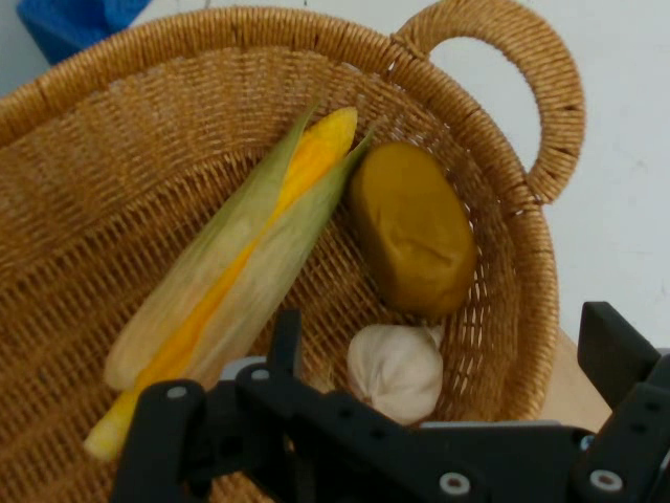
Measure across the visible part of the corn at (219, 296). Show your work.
Physical size ≈ 20.5 cm
Opposite edges: (94, 455), (355, 124)
Size in pixels = √((355 - 94)² + (455 - 124)²) = 422 px
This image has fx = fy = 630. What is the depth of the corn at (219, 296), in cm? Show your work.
Distance = focal length · physical size / size in pixels = 630 · 20.5 / 422 = 30.6 cm
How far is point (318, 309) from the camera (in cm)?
34.2
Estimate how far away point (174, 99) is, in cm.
34.2
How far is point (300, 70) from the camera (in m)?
0.341
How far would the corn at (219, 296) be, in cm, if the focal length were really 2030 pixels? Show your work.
Distance = focal length · physical size / size in pixels = 2030 · 20.5 / 422 = 98.6 cm
